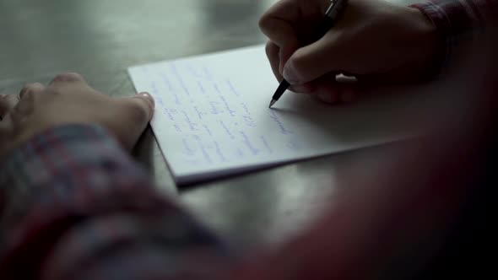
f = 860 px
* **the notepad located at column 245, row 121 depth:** 56.9 cm
